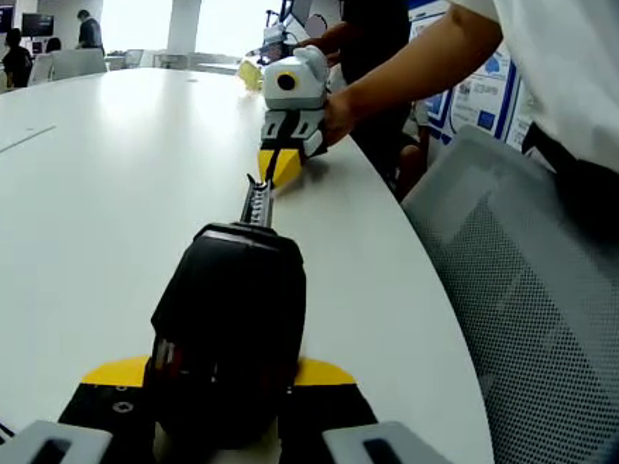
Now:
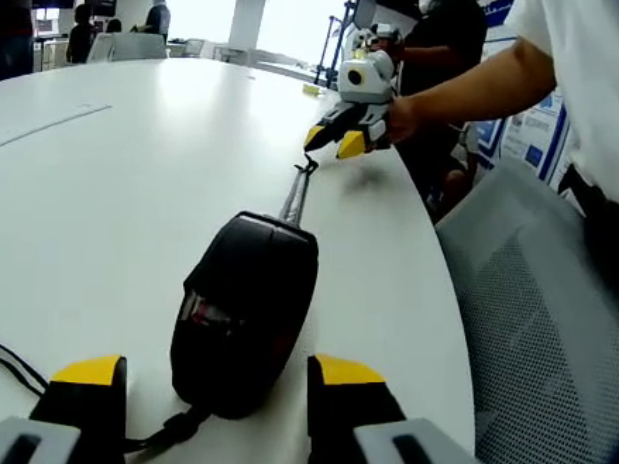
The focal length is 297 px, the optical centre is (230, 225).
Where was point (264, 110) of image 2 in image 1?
[210, 111]
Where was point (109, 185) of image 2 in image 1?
[60, 210]
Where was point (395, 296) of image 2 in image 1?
[376, 283]
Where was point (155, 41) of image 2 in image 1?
[95, 56]
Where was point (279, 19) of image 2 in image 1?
[217, 19]
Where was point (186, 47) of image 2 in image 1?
[126, 58]
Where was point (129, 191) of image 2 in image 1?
[81, 214]
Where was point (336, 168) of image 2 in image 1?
hidden
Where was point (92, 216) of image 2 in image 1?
[46, 247]
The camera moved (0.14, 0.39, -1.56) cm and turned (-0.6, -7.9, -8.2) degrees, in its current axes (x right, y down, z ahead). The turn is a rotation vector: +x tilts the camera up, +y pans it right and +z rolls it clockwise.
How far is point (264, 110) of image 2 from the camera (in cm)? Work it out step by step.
Match in image 1: (210, 111)
Lens distortion: too large to triangulate
Estimated depth ~ 66.3 cm
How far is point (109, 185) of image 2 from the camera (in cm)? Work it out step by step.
Match in image 1: (60, 210)
Lens distortion: too large to triangulate
Estimated depth ~ 27.1 cm
